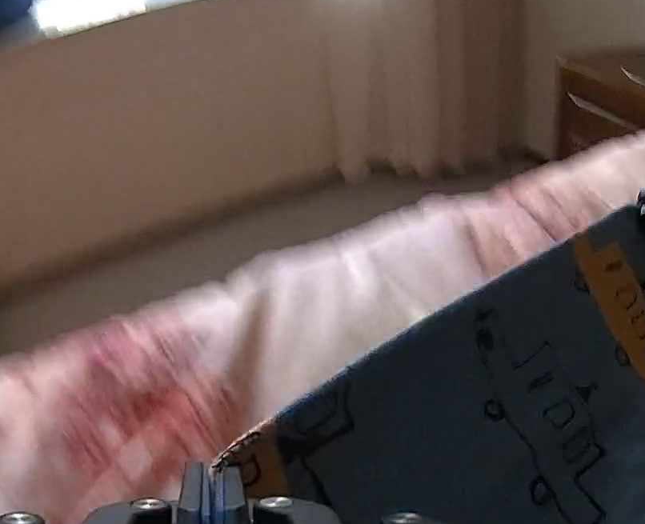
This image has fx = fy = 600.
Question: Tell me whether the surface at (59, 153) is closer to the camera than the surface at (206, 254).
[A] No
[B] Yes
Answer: [B] Yes

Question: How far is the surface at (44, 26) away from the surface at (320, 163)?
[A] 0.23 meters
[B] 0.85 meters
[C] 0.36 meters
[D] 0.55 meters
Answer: [B] 0.85 meters

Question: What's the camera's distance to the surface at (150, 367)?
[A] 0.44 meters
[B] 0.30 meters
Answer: [B] 0.30 meters

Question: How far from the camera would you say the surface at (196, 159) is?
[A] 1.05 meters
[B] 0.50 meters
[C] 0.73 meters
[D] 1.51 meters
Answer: [D] 1.51 meters

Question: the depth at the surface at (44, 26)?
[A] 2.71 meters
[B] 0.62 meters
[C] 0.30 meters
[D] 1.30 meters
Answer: [D] 1.30 meters

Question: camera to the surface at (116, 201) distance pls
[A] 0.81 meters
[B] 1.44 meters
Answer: [B] 1.44 meters

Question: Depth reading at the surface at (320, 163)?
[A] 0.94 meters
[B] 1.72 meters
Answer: [B] 1.72 meters

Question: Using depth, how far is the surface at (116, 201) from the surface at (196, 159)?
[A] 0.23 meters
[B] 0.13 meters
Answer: [A] 0.23 meters

